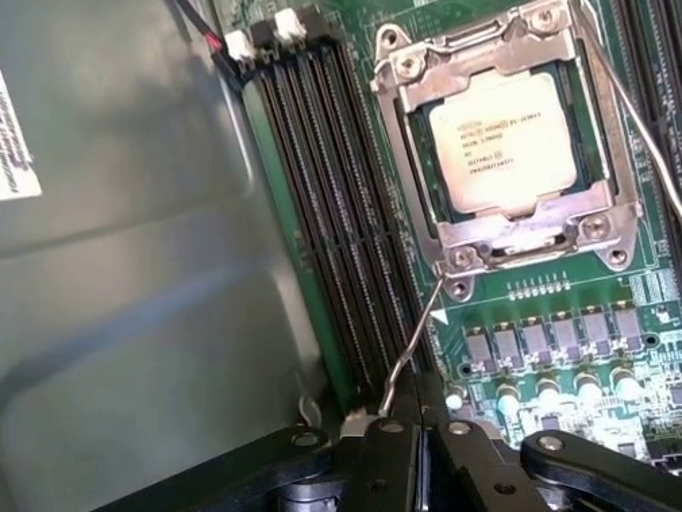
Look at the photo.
Operator: Let me know the depth of the metal-framed socket at pixel x=408, y=68.
A: 18.1 cm
B: 68.5 cm
C: 35.2 cm
Robot: A: 18.1 cm
Operator: How far from the cpu at pixel x=503, y=153 is point x=112, y=428?
A: 13.9 cm
B: 30.5 cm
Robot: A: 13.9 cm
Operator: What depth does the camera see the case wall at pixel x=91, y=318 at?
A: 12.9 cm
B: 23.1 cm
C: 41.1 cm
D: 73.4 cm
Robot: A: 12.9 cm
Operator: Give me the range from the camera to the cpu at pixel x=503, y=153.
A: 36.8 cm
B: 17.4 cm
Robot: B: 17.4 cm
